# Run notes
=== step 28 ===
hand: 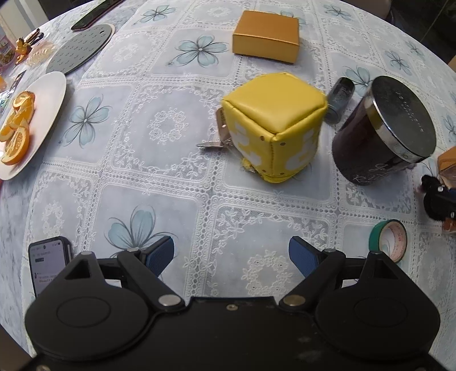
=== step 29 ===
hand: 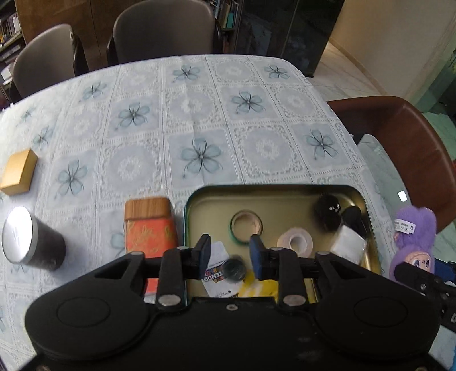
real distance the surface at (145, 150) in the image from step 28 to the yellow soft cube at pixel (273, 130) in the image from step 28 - 0.146 m.
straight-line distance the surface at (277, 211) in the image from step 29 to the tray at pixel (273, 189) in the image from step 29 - 0.037 m.
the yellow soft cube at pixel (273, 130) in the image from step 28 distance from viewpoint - 0.134 m.
